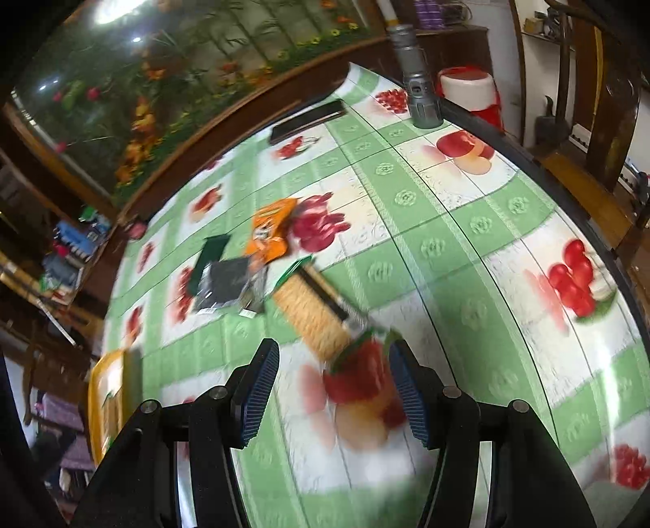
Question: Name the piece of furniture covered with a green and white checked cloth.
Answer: A table

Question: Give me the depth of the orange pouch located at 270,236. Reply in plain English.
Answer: The z-distance from the camera to the orange pouch located at 270,236 is 0.257m.

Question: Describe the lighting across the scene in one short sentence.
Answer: The middle of the scene is brightly lit, while the edges and corners are much darker.

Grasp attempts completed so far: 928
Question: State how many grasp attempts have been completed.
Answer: So far, 928 grasp attempts have been completed.

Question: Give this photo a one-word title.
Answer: Tabletop

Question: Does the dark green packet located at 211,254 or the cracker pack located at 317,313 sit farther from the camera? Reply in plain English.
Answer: Comparing the dark green packet located at 211,254 with the cracker pack located at 317,313, the object at greater depth is the dark green packet.

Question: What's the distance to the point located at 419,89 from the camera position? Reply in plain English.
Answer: Along the camera's viewing axis, the point located at 419,89 is 0.233m out.

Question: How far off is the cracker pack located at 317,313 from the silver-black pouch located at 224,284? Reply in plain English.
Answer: Between the silver-black pouch located at 224,284 and the cracker pack located at 317,313, the distance is 0.116m.

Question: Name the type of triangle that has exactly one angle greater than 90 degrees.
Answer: An obtuse triangle

